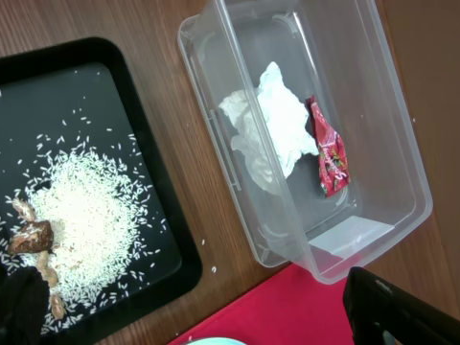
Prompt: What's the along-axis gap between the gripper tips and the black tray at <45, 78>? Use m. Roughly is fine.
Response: About 0.25 metres.

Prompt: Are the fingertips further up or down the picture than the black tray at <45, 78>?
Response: In the picture, the fingertips appear further down.

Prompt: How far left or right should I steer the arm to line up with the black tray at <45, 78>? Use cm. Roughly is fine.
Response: Best guess: 15 centimetres to the left.

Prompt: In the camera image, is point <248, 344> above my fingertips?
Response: No.

